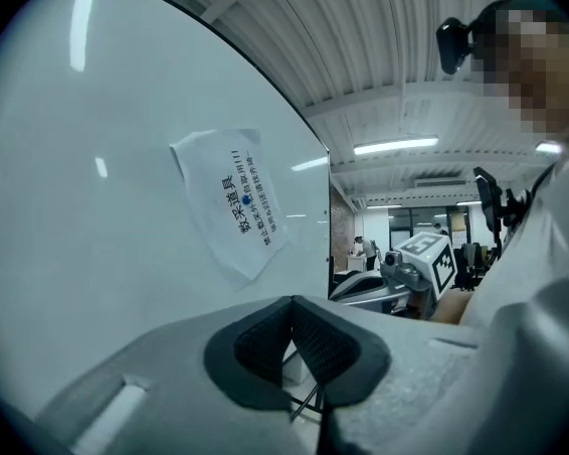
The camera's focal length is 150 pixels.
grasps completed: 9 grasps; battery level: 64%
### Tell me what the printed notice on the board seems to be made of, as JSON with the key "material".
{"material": "paper"}

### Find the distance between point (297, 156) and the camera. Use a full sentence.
In this image, the depth of point (297, 156) is roughly 48.9 centimeters.

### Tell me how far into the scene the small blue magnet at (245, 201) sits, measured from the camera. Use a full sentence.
The distance from the camera to the small blue magnet at (245, 201) is 31.1 centimeters.

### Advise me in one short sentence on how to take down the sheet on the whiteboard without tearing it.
Support the sheet and lift off whatever holds it before pulling it away gently.

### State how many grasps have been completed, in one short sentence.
9 grasps have been completed.

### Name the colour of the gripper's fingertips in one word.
Black

